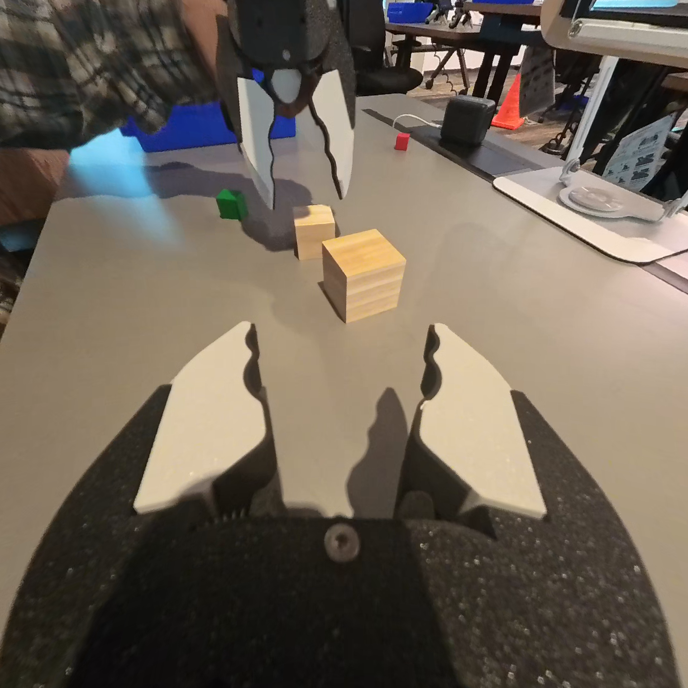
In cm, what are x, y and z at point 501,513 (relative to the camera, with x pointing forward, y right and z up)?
(5.8, 3.2, -3.4)

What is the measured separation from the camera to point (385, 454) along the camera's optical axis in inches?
7.03

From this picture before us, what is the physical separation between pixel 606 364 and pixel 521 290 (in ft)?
0.30

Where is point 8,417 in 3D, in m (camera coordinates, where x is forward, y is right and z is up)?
(0.191, -0.222, -0.049)

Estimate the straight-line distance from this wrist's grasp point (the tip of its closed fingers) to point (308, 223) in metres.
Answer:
0.18

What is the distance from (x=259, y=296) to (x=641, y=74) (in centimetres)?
237.4

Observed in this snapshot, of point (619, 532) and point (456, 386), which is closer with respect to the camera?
point (619, 532)

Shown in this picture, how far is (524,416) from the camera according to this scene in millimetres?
79

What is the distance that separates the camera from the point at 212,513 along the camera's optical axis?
0.204 feet

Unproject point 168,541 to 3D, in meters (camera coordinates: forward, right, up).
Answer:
(0.052, -0.032, -0.036)

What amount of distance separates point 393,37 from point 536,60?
5.375 ft

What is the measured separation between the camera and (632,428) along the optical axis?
0.626 feet

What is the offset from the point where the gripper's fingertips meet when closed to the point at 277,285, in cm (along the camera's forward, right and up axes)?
(13.6, -6.5, 4.8)

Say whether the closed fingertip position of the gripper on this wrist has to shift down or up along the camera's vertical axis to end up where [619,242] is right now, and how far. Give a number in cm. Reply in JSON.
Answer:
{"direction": "up", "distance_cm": 10.4}

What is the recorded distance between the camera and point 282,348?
231mm

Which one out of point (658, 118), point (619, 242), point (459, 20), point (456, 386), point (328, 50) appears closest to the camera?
point (456, 386)

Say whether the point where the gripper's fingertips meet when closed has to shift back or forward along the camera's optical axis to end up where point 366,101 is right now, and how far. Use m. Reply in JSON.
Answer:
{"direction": "forward", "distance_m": 0.585}

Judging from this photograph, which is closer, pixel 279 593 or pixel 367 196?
pixel 279 593

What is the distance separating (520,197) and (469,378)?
0.42 meters

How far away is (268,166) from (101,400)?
0.22 m

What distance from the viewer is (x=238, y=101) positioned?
0.736 feet

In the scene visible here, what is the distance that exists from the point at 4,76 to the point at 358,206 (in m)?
0.35

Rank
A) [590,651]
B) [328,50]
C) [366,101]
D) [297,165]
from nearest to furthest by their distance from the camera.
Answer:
[590,651] < [328,50] < [297,165] < [366,101]

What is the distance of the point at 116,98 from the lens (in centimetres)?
28.8

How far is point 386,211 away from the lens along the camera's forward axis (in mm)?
375

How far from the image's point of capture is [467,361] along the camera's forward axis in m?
0.10
